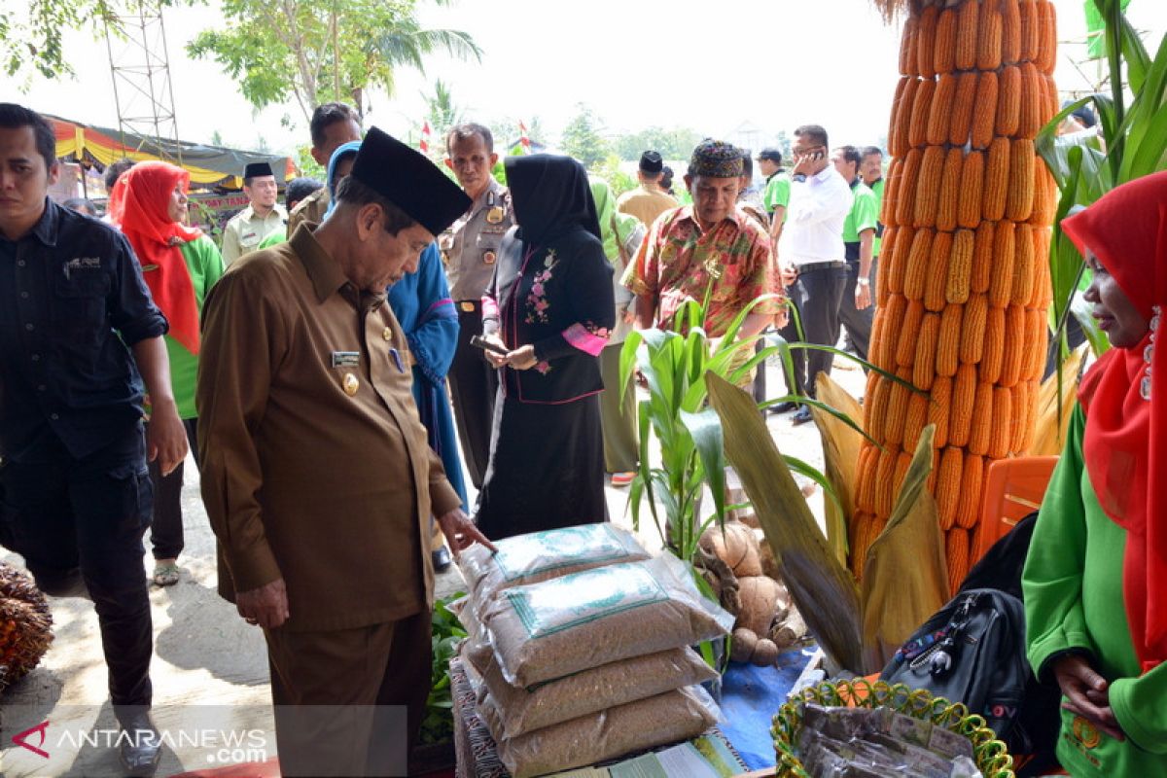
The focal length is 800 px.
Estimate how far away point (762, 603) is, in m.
2.850
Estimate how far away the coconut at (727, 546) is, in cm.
295.1
